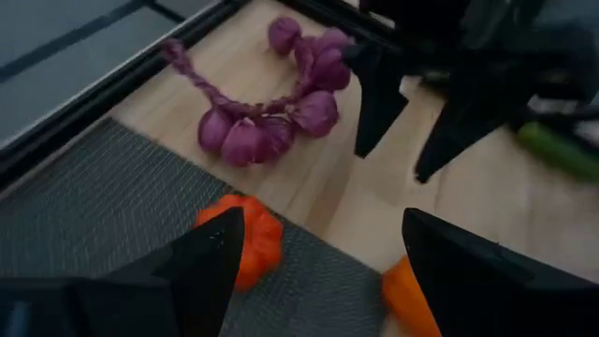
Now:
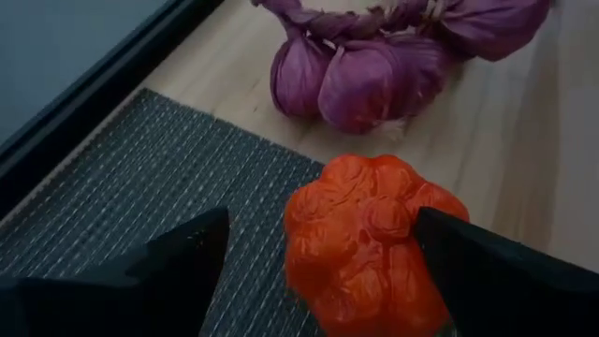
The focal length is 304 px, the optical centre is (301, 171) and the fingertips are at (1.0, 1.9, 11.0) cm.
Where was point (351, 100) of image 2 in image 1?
[240, 151]
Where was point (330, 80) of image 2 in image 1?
[229, 140]
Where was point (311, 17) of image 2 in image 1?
[225, 102]
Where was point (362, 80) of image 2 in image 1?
[243, 144]
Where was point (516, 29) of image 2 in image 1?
[319, 129]
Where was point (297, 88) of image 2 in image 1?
[212, 139]
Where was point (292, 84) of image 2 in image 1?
[210, 136]
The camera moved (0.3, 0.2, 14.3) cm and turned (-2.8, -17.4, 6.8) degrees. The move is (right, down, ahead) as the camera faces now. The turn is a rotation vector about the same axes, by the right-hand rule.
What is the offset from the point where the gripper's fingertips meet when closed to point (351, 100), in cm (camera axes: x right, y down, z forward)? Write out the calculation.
In image 1: (240, 151)
Lens distortion: small
With the camera's turn undone = (240, 151) rotated by (2.8, 17.4, -6.8) degrees = (330, 138)
Shift in y = 138 - 100 = 38 px
Pixels from centre = 138 - 171 = -33 px
Depth = (focal length * move down - pixels from centre * move ahead) / shift = (304 * 0.2 - (-33) * 14.3) / 38 = (60.8 - (-471.9)) / 38 = 532.7 / 38 = 14.0 cm
Right of the camera = (x - centre x) * depth / focal length = (351 - 301) * 14.0 / 304 = 2.3 cm
Down from the camera = (y - centre y) * depth / focal length = (100 - 171) * 14.0 / 304 = -3.3 cm
From the fingertips = (right, down, depth) - fingertips = (2.3, -3.3, 14.0) - (1.0, 1.9, 11.0) = (1.3, -5.2, 3.0) cm
Between the fingers? no
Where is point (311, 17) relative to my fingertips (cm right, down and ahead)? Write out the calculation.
In image 1: (225, 102)
Lens distortion: small
With the camera's turn undone = (225, 102) rotated by (2.8, 17.4, -6.8) degrees = (310, 93)
Shift in y = 93 - 17 = 76 px
Pixels from centre = 93 - 171 = -78 px
Depth = (focal length * move down - pixels from centre * move ahead) / shift = (304 * 0.2 - (-78) * 14.3) / 76 = (60.8 - (-1115.4)) / 76 = 1176.2 / 76 = 15.5 cm
Right of the camera = (x - centre x) * depth / focal length = (311 - 301) * 15.5 / 304 = 0.5 cm
Down from the camera = (y - centre y) * depth / focal length = (17 - 171) * 15.5 / 304 = -7.9 cm
From the fingertips = (right, down, depth) - fingertips = (0.5, -7.9, 15.5) - (1.0, 1.9, 11.0) = (-0.5, -9.8, 4.5) cm
Between the fingers? no
